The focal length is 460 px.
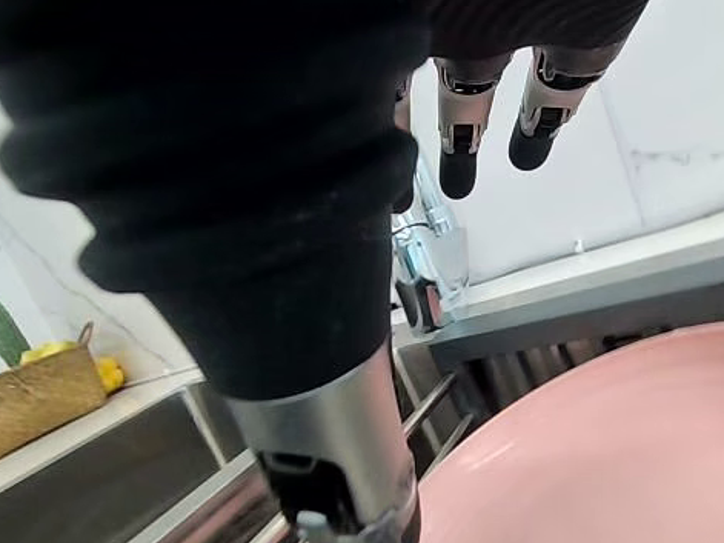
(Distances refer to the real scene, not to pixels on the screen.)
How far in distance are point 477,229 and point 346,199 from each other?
1.359ft

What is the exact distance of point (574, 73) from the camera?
103 mm

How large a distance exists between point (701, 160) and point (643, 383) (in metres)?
0.222

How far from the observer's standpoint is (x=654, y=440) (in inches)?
6.97

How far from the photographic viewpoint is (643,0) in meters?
0.075

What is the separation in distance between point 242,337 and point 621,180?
391 mm

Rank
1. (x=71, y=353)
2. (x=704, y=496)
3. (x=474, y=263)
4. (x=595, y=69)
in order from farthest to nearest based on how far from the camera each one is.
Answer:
(x=71, y=353) → (x=474, y=263) → (x=704, y=496) → (x=595, y=69)

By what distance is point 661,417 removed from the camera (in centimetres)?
18.1

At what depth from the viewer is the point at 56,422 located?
67.8 cm

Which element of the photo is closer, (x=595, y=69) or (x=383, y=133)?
(x=383, y=133)

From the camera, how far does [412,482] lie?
7.0cm

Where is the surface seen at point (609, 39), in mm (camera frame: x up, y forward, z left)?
(42, 85, -45)

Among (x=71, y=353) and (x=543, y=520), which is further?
(x=71, y=353)

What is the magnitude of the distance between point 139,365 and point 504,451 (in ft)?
2.440

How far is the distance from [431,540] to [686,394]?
12.9 cm

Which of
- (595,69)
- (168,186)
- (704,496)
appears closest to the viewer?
(168,186)

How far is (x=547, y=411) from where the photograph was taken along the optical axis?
235 millimetres

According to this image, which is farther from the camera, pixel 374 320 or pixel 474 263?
pixel 474 263

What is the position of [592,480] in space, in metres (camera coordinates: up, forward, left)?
(-0.087, 0.184, -0.095)

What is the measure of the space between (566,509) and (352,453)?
16.6 cm

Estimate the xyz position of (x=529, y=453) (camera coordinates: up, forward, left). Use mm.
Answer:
(-92, 227, -85)

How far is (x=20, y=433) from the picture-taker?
64.5 cm

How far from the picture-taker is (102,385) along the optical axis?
749mm
